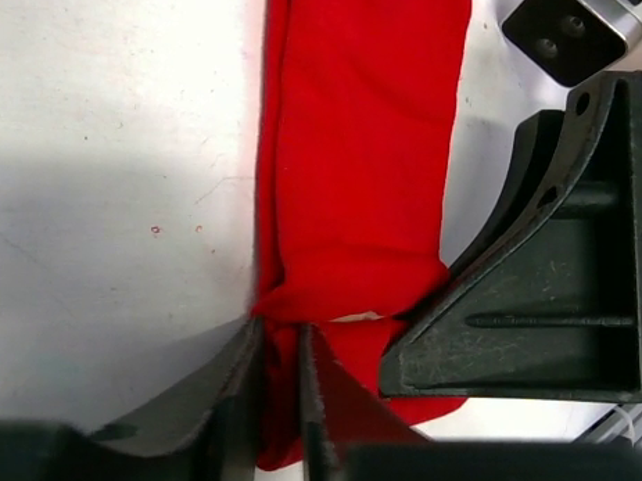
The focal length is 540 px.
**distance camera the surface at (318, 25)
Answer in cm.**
Approximately 15.0 cm.

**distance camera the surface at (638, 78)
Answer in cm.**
I'd estimate 17.1 cm.

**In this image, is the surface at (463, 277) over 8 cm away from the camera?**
Yes

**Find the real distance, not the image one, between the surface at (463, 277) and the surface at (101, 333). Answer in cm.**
My estimate is 11.1 cm.

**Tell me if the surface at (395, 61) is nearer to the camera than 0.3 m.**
Yes

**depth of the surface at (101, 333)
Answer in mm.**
The depth is 121 mm.

